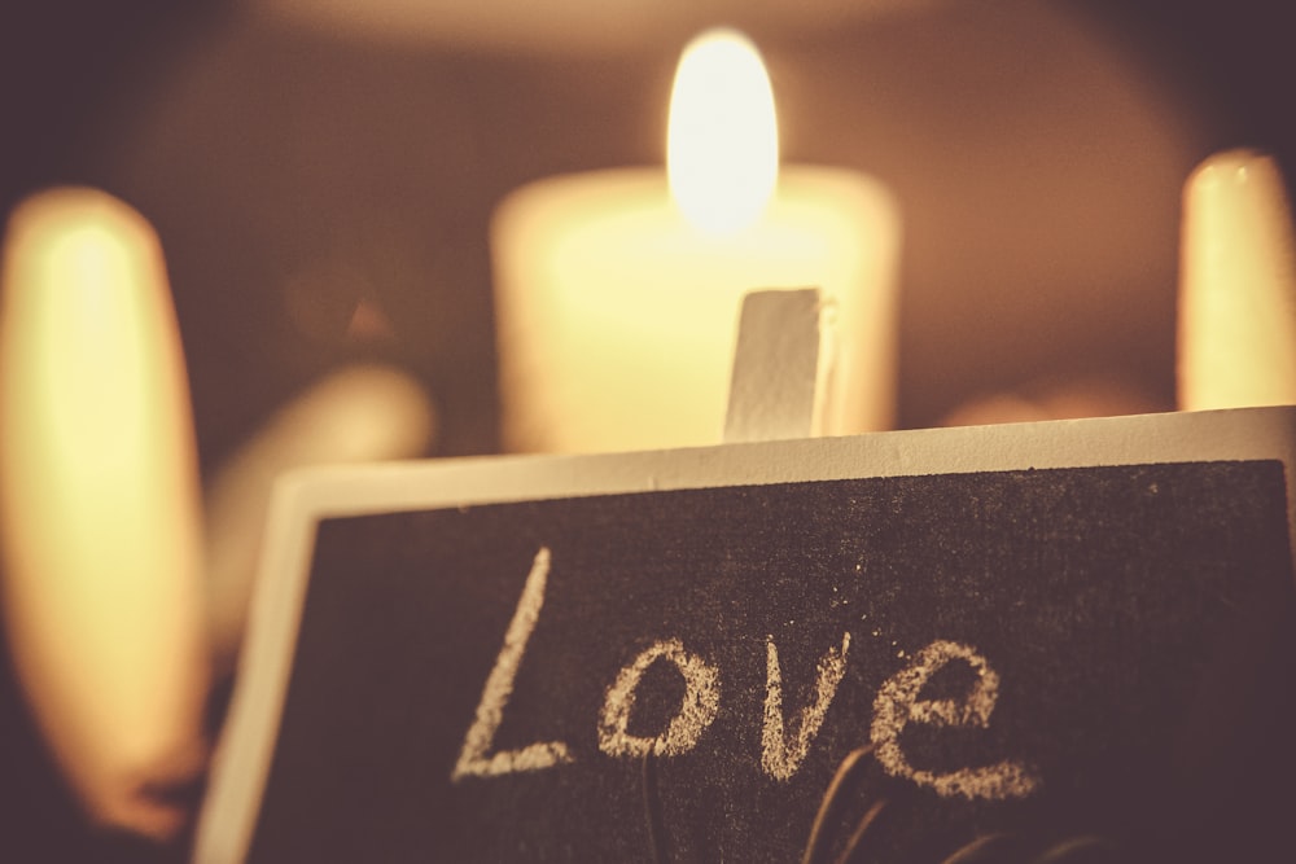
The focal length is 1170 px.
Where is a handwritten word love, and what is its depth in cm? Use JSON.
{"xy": [773, 729], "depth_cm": 7.7}
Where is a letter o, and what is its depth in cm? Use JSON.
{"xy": [683, 718], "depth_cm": 8.0}
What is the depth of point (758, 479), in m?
0.083
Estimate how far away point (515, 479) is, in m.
0.091
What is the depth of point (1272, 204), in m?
0.080
